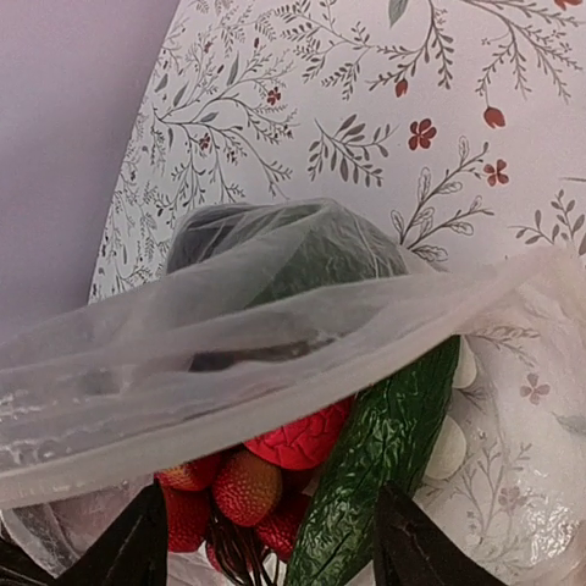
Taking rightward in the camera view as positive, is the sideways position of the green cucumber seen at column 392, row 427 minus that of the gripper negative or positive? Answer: Positive.
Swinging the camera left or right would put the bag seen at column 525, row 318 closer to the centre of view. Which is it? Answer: Right.
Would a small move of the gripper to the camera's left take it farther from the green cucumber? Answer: Yes.
